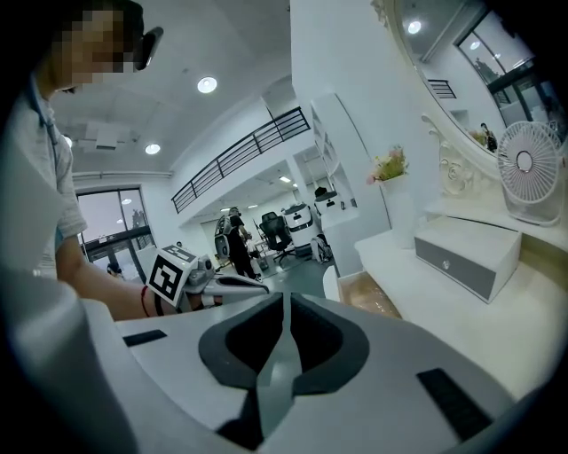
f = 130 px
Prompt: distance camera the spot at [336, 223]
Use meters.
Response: Roughly 1.17 m.

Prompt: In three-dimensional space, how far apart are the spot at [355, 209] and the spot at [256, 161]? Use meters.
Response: Roughly 3.13 m.

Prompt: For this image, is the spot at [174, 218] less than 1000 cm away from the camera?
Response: Yes.

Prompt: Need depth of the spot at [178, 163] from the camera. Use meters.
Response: Roughly 4.29 m.

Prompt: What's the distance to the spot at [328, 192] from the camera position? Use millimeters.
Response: Roughly 2626 mm.

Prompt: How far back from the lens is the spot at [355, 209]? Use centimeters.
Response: Roughly 139 cm.

